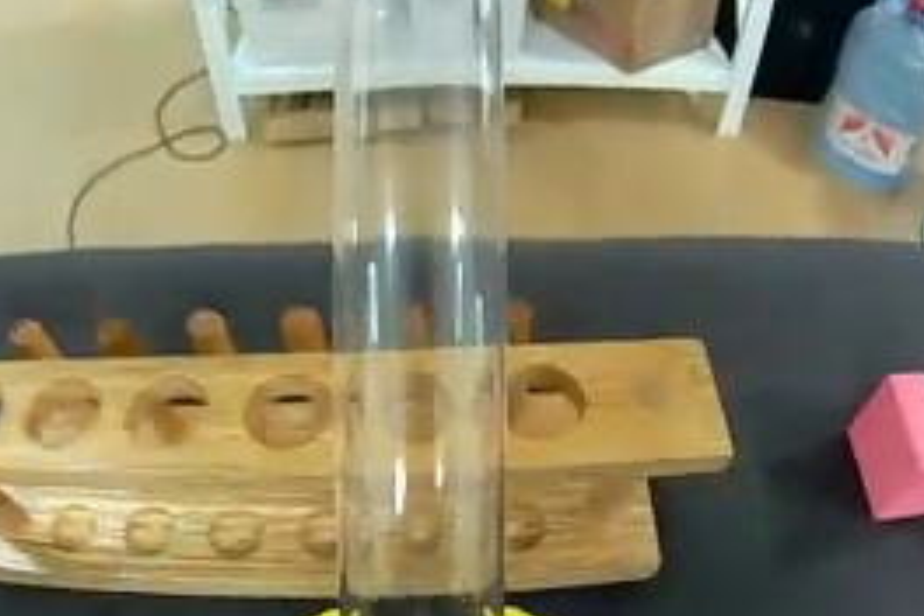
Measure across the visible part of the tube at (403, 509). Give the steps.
Physical size ≈ 2.2 cm
Opposite edges: (337, 509), (502, 509)
Apparent size = 502 - 337 = 165 px
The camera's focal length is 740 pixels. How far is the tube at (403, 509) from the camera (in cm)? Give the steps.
Depth = focal length × physical size / apparent size = 740 × 2.2 / 165 = 9.9 cm
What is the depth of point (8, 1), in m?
2.214
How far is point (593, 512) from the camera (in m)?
0.227
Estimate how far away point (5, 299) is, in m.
0.304
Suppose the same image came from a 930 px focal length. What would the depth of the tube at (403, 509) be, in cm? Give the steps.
Depth = focal length × physical size / apparent size = 930 × 2.2 / 165 = 12.4 cm
